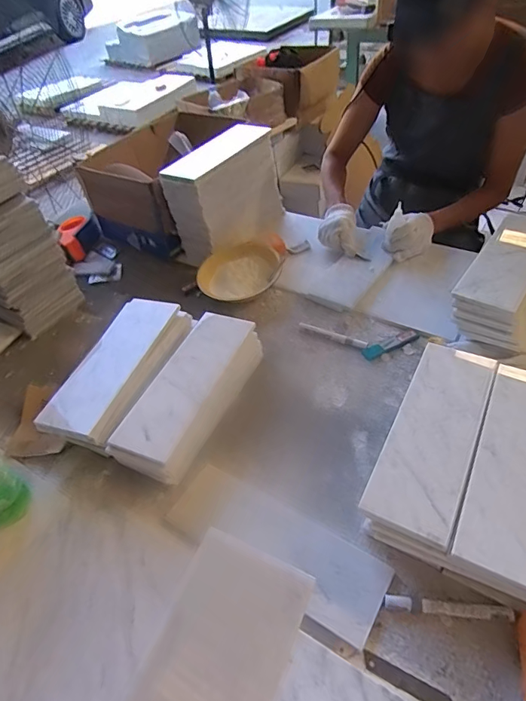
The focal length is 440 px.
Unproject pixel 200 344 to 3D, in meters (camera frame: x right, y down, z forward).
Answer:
(-0.109, -0.010, 0.769)

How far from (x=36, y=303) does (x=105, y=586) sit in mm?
623

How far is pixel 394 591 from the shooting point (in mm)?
541

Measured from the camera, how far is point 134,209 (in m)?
1.26

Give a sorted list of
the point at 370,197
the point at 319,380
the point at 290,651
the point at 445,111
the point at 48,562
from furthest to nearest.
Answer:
the point at 370,197
the point at 445,111
the point at 319,380
the point at 48,562
the point at 290,651

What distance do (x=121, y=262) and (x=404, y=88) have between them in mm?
782

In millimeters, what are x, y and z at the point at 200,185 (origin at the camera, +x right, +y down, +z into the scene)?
(-128, -340, 918)

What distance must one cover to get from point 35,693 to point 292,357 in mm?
600

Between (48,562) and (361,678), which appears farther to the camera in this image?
(48,562)

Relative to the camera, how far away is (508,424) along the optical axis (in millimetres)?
584

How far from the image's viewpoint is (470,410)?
1.985 feet

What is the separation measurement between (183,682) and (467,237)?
1.25 metres

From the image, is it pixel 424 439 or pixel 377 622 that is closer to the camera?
pixel 377 622

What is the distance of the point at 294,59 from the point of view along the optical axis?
2.06 m

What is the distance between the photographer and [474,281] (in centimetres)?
74.4

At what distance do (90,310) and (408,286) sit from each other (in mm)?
711

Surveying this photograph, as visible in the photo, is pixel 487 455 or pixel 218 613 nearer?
pixel 218 613

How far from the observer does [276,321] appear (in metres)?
0.92

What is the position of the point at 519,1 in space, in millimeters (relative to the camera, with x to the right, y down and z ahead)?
(799, -1085, 1383)

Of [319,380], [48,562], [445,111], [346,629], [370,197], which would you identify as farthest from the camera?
[370,197]

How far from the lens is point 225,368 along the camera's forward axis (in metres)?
0.73

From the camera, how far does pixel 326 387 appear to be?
794 mm

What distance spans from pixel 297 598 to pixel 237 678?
0.227ft
